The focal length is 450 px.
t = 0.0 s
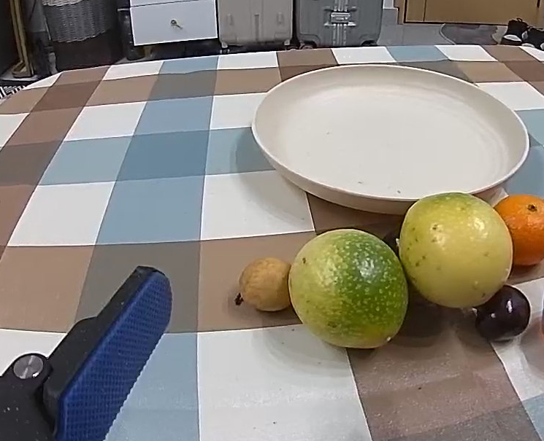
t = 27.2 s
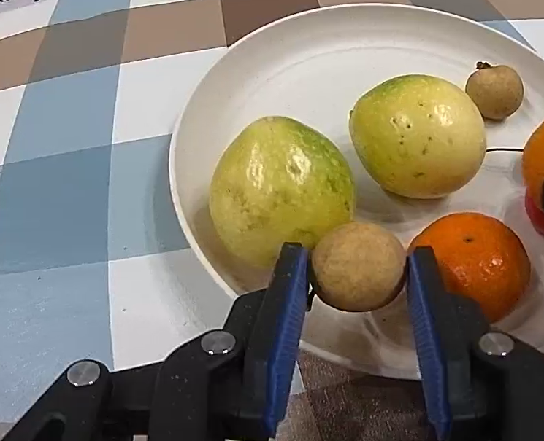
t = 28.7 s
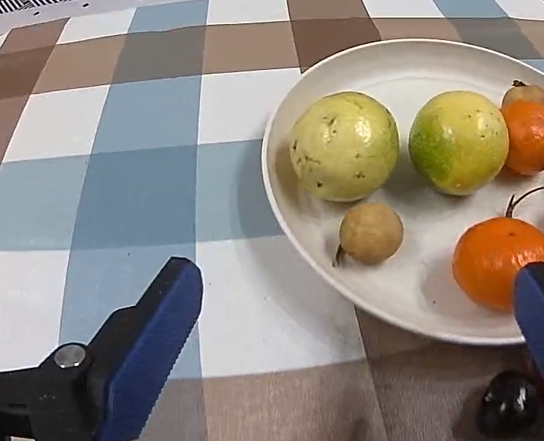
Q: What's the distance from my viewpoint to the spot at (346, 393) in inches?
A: Approx. 7.4 inches
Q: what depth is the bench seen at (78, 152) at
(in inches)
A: Approx. 10.5 inches
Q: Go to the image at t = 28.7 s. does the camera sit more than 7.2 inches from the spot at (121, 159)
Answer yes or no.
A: Yes
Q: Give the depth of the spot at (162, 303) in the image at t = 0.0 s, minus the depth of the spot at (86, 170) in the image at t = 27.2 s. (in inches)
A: -4.6 inches
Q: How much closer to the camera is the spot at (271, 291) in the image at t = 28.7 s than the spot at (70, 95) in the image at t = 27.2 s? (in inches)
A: 1.4 inches
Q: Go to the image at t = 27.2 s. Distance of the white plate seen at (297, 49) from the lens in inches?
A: Approx. 9.3 inches
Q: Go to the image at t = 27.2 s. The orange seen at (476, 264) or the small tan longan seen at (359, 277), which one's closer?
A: The small tan longan
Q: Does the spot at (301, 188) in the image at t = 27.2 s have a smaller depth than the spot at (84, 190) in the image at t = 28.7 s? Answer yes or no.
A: Yes
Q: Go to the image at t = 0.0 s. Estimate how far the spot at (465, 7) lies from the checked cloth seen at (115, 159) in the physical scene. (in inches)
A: Approx. 101.4 inches
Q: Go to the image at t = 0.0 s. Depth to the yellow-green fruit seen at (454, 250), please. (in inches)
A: Approx. 7.2 inches
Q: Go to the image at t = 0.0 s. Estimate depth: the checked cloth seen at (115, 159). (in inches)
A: Approx. 14.0 inches
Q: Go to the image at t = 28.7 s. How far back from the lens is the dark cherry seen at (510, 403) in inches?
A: Approx. 6.0 inches
